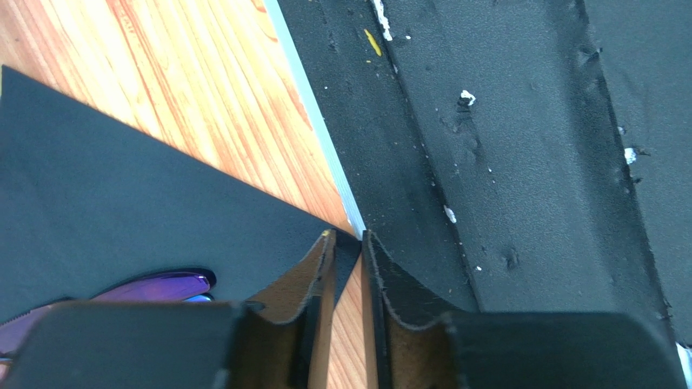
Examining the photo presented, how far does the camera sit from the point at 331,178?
147 millimetres

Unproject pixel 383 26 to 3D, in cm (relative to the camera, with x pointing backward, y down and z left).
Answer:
(-12.7, -6.2, -1.2)

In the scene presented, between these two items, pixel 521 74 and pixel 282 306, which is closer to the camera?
pixel 282 306

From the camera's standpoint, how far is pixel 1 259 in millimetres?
208

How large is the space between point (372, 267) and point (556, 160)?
0.076 m

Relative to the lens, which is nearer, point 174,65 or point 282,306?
point 282,306

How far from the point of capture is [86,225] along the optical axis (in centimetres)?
18.6

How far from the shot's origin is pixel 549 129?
0.119m

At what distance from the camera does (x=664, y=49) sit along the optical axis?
4.14 inches

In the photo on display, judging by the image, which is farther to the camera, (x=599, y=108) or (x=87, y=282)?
(x=87, y=282)

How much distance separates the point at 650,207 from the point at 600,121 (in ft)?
0.110

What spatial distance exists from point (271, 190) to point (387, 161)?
5.3 cm

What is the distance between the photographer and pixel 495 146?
0.126 metres

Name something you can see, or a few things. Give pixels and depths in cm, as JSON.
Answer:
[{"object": "black mat", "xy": [528, 162], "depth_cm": 12.4}]

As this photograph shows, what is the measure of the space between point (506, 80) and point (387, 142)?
4.7 cm

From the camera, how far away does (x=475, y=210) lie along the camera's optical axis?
13.4 centimetres

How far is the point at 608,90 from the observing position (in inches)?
4.40

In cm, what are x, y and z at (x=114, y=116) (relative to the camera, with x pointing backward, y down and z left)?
(-16.6, -3.9, 11.3)
